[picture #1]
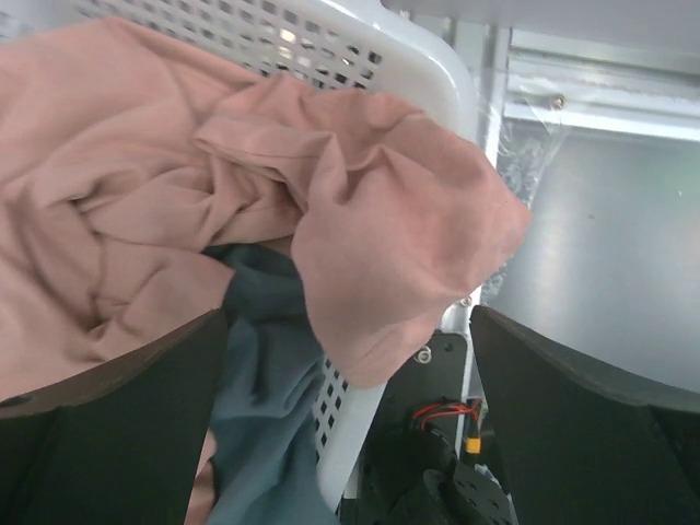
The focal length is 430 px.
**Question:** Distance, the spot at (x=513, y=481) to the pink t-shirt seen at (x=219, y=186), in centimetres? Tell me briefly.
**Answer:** About 17.1 centimeters, straight-line.

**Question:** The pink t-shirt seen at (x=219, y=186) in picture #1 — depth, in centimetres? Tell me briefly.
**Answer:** I'd estimate 20.6 centimeters.

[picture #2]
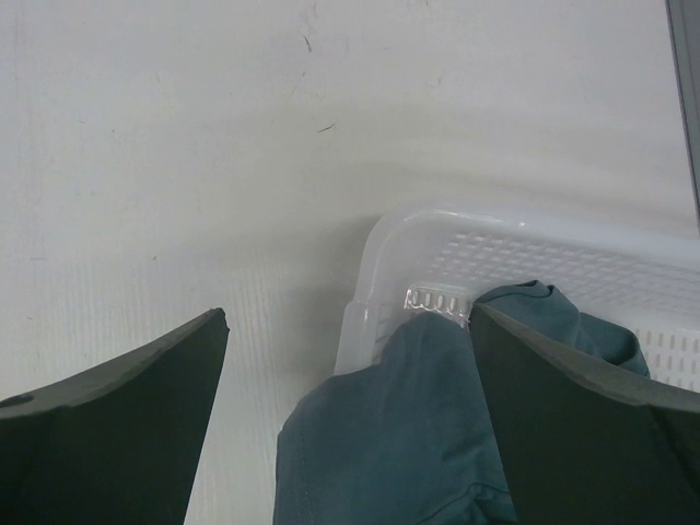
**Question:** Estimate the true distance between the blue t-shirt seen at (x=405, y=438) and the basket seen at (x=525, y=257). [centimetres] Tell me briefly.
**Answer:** They're about 12.7 centimeters apart.

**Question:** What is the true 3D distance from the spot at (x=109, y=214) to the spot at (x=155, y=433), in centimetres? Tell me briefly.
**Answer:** roughly 26.7 centimeters

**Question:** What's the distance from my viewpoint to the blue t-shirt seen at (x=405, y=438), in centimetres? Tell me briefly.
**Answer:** 25.0 centimeters.

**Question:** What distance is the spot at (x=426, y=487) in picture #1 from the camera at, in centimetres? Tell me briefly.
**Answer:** Depth: 20.4 centimeters.

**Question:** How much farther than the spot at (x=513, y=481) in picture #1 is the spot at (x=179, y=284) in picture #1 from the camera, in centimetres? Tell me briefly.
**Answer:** I'd say 9.5 centimeters.

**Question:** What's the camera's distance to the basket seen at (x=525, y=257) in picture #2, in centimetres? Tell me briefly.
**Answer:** I'd estimate 25.5 centimeters.

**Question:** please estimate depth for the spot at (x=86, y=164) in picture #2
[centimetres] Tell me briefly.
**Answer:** 31.8 centimeters, roughly.

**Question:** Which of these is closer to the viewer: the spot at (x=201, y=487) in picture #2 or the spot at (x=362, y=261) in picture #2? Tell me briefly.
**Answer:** The closer one is the spot at (x=362, y=261) in picture #2.

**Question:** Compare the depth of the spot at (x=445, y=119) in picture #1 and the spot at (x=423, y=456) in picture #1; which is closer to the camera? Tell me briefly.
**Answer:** I'd say the spot at (x=445, y=119) in picture #1.

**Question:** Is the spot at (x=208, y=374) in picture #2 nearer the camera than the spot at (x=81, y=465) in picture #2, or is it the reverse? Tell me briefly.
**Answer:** That's the spot at (x=81, y=465) in picture #2.

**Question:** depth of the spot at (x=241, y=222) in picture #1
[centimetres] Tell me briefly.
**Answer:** That's 21.3 centimeters.

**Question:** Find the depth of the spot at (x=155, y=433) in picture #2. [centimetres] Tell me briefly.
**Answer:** I'd say 9.8 centimeters.

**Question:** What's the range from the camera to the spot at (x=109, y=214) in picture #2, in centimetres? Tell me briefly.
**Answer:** Its depth is about 31.6 centimeters.

